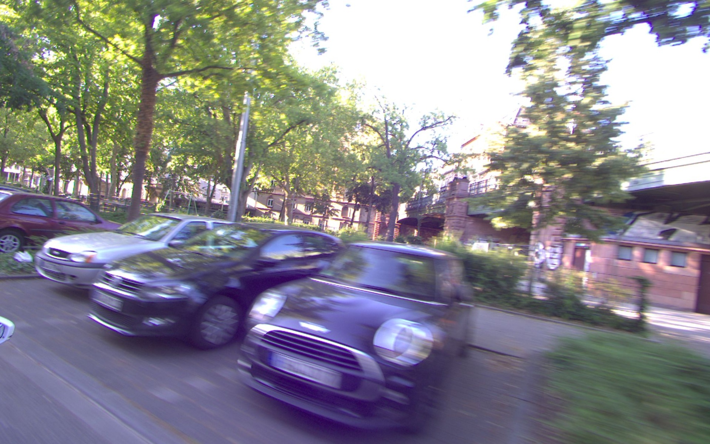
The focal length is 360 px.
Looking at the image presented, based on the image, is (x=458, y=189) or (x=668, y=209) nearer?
(x=668, y=209)

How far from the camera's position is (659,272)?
15693mm

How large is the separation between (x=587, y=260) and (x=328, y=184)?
98.6 ft

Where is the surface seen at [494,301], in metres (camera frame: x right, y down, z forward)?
(3.82, 1.86, 10.13)

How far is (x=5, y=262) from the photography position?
21.5 feet

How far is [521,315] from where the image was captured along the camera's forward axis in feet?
29.7

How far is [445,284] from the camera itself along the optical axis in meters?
3.80

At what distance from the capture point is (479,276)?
10.6m

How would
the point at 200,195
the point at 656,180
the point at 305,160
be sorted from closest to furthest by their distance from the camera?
the point at 656,180 < the point at 305,160 < the point at 200,195

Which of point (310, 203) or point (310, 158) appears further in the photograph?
point (310, 203)

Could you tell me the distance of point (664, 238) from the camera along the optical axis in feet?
59.8

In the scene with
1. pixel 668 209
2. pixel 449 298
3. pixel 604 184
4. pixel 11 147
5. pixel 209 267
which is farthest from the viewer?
pixel 11 147

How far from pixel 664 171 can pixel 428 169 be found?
81.1 ft

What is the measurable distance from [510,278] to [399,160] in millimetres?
24342

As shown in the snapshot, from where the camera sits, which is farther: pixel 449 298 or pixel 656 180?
pixel 656 180

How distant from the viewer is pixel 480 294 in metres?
10.6

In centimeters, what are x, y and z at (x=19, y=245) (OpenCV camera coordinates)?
(-751, 28, 812)

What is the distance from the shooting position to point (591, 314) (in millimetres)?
9319

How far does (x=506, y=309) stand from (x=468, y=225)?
85.3 feet

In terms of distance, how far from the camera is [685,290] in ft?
50.0

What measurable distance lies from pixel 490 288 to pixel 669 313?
9.31 m

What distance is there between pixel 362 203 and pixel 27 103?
40.3 meters

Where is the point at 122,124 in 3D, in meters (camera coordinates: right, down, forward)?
(-13.81, -6.06, 21.50)
